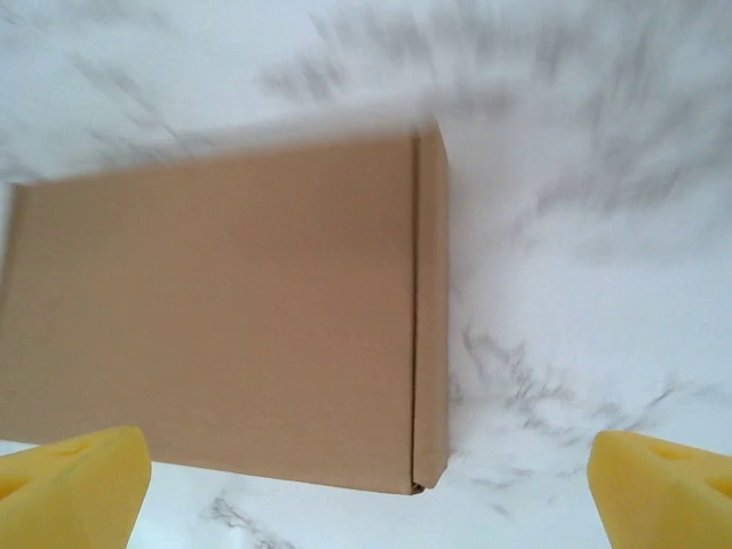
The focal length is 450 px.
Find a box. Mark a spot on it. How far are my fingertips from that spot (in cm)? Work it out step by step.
Where the fingertips would meet: pixel (368, 452), depth ≈ 9.3 cm
Box: pixel (219, 310), depth ≈ 22.8 cm
Forward = object depth - fingertip depth = 22.8 - 9.3 = 13.5 cm
Right of the fingertips ≈ -7.5 cm
Down from the fingertips ≈ -2.0 cm
Total distance = √(forward² + right² + down²) = √(13.5² + (-7.5)² + (-2.0)²) = 15.6 cm
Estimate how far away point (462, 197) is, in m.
0.246
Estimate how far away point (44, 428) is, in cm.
26.0
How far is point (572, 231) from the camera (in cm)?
22.4
